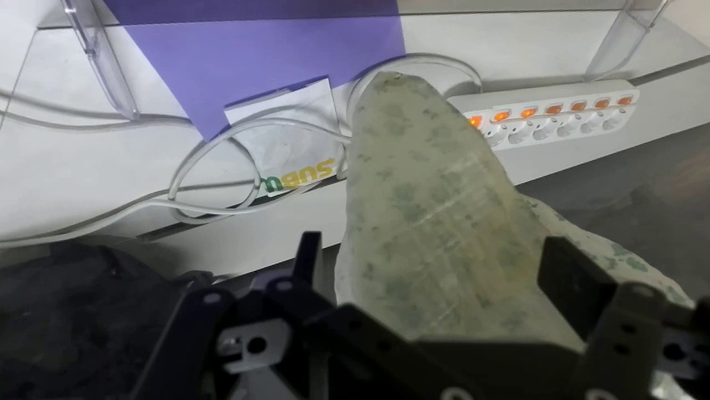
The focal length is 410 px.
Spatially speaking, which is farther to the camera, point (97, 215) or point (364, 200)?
point (97, 215)

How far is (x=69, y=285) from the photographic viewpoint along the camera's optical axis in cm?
53.3

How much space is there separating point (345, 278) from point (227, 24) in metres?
0.296

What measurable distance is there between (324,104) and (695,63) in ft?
1.943

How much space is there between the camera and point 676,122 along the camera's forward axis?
74.5 centimetres

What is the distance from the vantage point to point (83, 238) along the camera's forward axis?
0.547 meters

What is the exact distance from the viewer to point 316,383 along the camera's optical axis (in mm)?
99

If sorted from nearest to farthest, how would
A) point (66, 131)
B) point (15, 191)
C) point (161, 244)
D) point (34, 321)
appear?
1. point (66, 131)
2. point (15, 191)
3. point (34, 321)
4. point (161, 244)

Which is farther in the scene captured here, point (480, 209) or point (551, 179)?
point (551, 179)

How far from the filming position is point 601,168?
0.794 metres

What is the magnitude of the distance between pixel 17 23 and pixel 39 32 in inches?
0.62

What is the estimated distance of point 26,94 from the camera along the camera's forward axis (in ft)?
1.281

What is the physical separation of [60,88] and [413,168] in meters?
0.366

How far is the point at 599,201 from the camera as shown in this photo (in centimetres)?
89.5

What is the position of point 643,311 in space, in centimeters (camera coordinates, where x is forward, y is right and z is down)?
(10.6, 7.4, 2.8)

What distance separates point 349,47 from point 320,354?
1.354ft

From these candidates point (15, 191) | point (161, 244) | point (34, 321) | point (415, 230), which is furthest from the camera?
point (161, 244)

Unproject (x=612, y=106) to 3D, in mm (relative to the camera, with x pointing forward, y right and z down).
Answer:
(599, 375, -140)

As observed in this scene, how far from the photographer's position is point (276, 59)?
43.8 cm

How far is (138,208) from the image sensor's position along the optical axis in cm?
52.5

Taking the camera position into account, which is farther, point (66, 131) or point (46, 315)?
point (46, 315)

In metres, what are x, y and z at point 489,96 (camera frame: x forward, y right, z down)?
(0.538, 0.175, -0.140)

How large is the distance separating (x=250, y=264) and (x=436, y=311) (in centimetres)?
54.9
